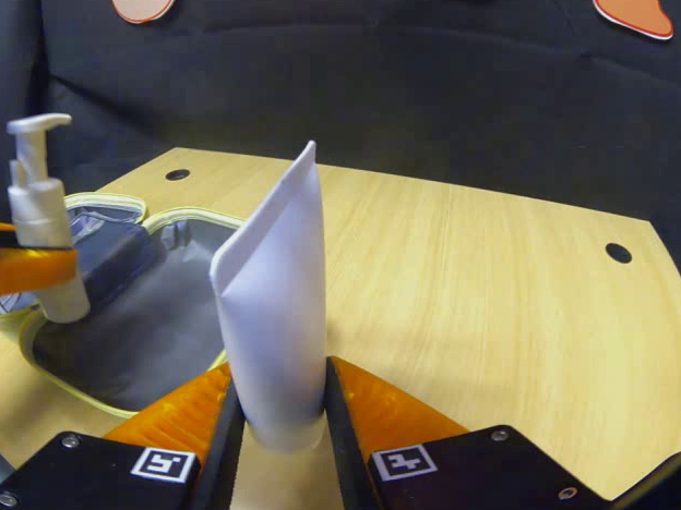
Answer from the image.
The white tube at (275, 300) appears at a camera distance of 3 in.
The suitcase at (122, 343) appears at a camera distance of 13 in.
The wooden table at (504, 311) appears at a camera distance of 15 in.
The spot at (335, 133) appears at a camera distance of 24 in.
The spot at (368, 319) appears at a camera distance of 15 in.
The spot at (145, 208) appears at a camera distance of 17 in.
